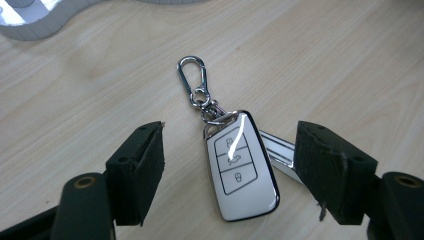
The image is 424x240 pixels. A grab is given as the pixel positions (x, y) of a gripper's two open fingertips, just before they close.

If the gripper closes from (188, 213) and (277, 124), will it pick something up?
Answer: No

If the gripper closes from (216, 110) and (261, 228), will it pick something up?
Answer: Yes

